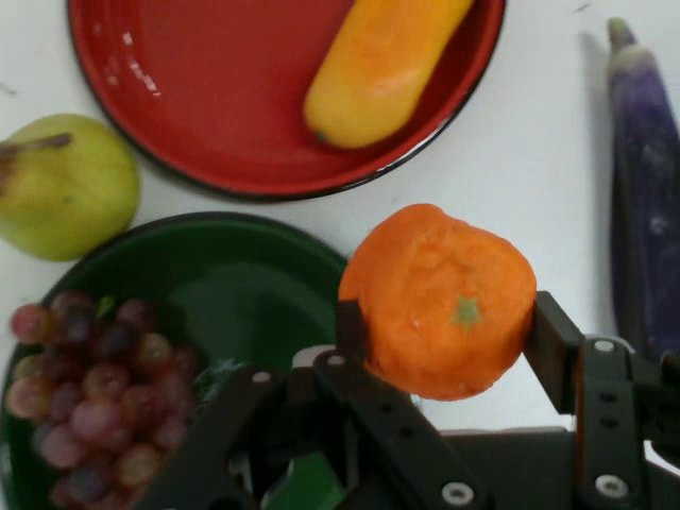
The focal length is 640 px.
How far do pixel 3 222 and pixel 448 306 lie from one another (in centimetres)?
24.9

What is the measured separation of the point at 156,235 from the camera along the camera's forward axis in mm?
339

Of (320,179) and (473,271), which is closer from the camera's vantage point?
(473,271)

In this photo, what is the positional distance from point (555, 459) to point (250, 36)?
314 millimetres

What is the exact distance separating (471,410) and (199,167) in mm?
197

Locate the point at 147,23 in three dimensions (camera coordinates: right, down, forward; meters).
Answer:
(-0.110, -0.131, 0.369)

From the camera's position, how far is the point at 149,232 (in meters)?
0.338

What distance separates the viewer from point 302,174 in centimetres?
34.4

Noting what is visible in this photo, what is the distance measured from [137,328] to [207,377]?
5.2 centimetres

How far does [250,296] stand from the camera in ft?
1.166

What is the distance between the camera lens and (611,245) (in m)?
0.340

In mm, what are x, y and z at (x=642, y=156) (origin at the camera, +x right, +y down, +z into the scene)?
(144, -47, 310)

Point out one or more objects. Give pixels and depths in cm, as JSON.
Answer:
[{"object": "green plate", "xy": [250, 276], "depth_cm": 35.4}, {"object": "red plate", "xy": [203, 96], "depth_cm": 36.4}, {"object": "green pear", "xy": [64, 186], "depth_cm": 32.2}, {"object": "yellow-orange mango", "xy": [381, 64], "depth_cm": 31.4}, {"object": "orange persimmon-like fruit", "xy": [441, 299], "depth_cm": 17.8}, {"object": "purple eggplant", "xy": [643, 191], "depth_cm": 31.0}]

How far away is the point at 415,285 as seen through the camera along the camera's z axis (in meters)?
0.181

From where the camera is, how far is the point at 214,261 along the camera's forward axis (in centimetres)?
35.3

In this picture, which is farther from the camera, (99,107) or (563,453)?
(99,107)

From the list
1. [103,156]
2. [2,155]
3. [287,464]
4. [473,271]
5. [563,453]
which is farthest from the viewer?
[103,156]

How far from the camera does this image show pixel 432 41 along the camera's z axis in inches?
12.45
